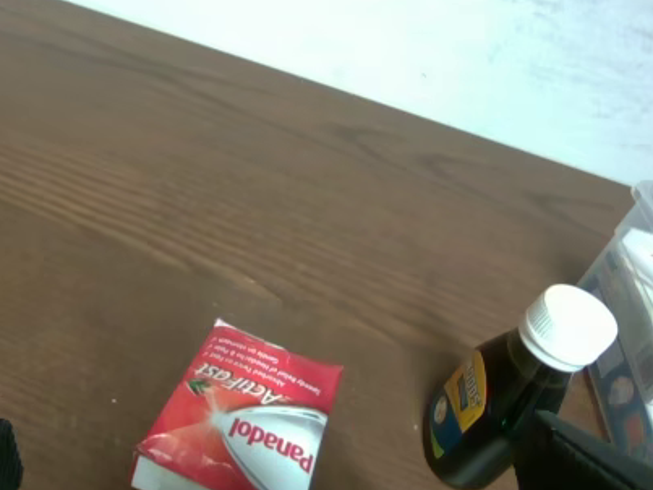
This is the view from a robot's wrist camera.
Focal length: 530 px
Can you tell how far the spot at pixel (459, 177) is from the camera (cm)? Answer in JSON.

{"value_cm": 52.8}

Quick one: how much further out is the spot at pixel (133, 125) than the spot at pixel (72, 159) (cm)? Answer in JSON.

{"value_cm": 5.8}

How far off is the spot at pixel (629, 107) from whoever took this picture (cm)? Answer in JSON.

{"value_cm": 57.8}

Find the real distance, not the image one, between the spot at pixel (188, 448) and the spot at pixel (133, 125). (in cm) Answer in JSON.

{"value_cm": 31.1}

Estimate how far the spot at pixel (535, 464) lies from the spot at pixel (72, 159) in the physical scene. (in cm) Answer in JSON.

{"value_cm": 37.5}

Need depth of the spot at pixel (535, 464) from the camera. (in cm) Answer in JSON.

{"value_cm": 9.3}

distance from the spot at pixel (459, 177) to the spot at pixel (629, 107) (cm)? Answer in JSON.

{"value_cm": 20.0}

